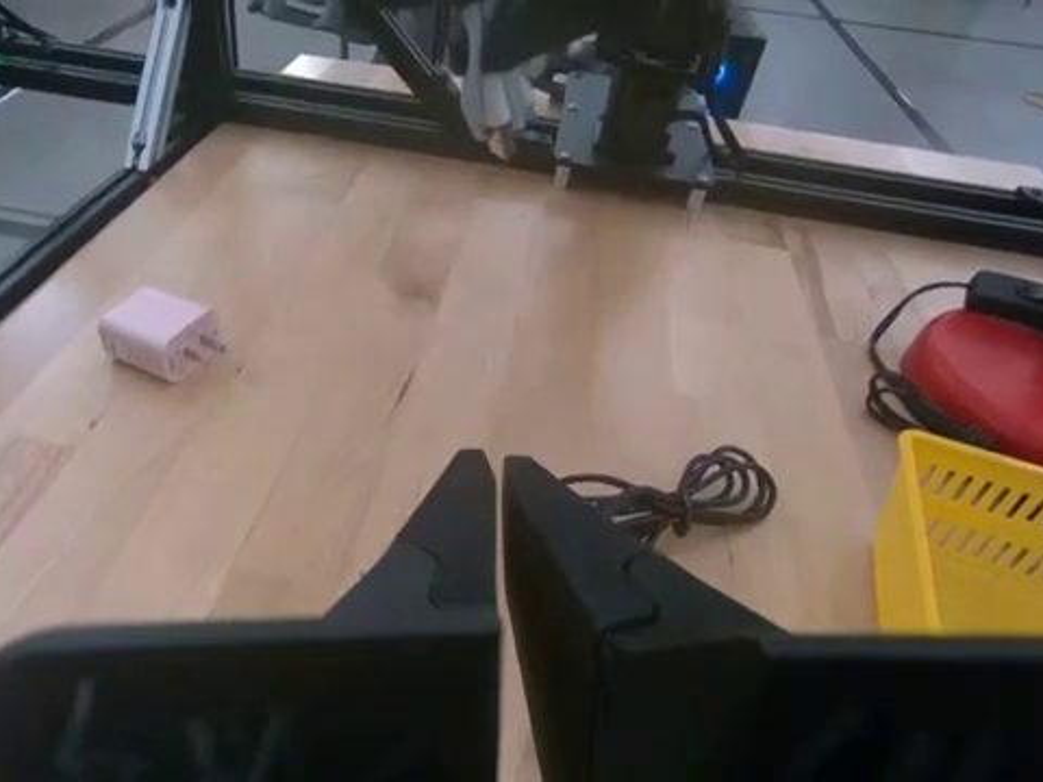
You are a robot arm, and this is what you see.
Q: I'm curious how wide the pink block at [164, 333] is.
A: 61mm.
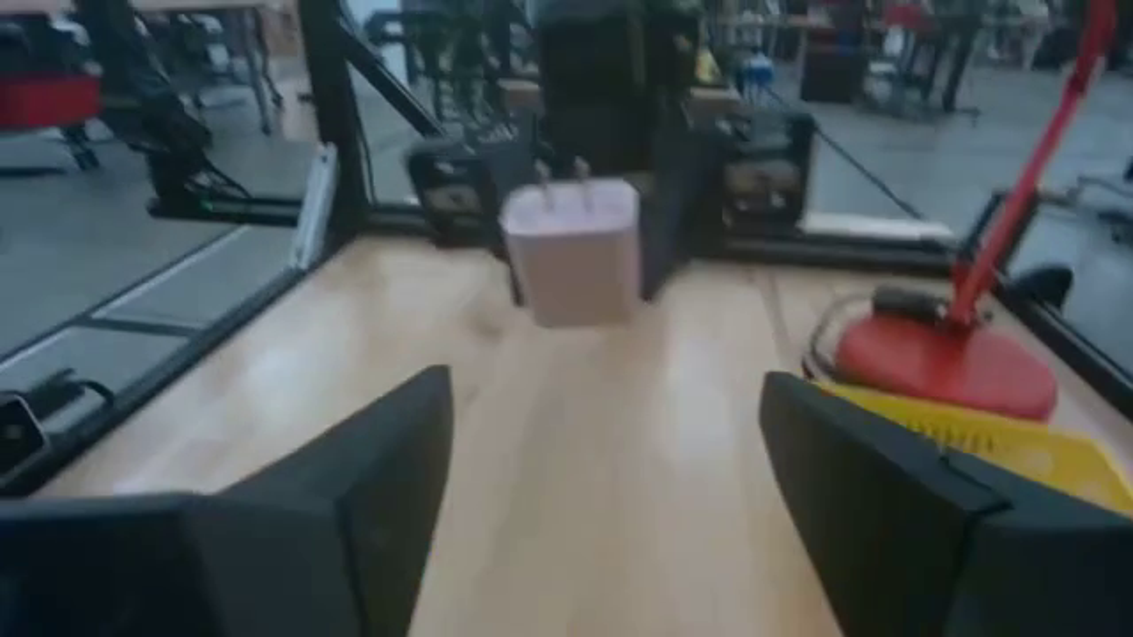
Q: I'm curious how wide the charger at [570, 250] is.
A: 42mm.
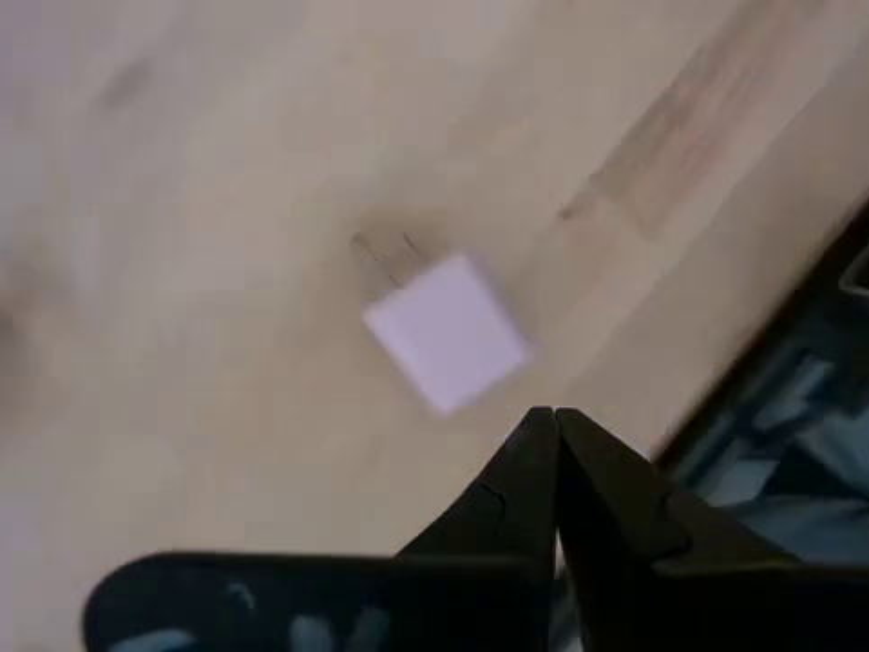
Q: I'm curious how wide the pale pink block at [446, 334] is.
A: 38mm.
